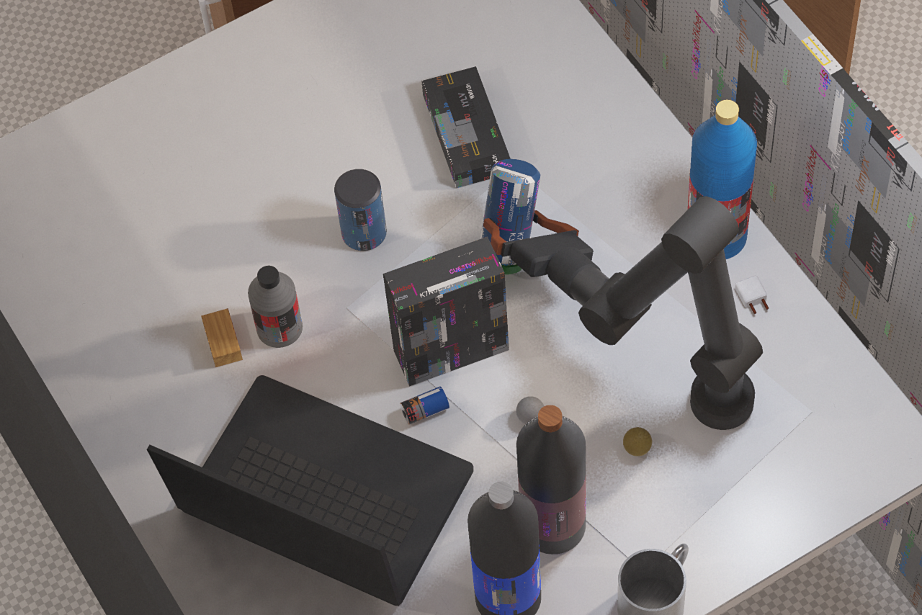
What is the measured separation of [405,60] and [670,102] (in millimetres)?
437

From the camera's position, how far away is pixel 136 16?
459.5cm

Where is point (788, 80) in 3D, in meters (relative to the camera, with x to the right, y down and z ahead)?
(0.454, -0.315, 3.316)

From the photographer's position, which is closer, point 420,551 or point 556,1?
point 420,551

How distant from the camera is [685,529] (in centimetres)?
320.3

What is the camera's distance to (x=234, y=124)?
3579 mm

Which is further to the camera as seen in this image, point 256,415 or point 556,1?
point 556,1

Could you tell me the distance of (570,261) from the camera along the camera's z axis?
3.22 metres

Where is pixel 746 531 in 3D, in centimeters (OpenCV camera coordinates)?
(38.2, 30.0, 319.9)

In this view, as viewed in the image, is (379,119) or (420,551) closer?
(420,551)

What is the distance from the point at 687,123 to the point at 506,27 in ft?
1.08

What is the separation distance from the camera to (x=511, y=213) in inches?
130.86

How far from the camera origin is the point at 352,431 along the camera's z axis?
3.29 m

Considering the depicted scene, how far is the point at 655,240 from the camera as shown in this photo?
344.0cm

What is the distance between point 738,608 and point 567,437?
3.419 ft

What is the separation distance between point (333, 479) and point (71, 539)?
68.5 centimetres

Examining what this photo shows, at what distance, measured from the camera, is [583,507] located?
313.3cm
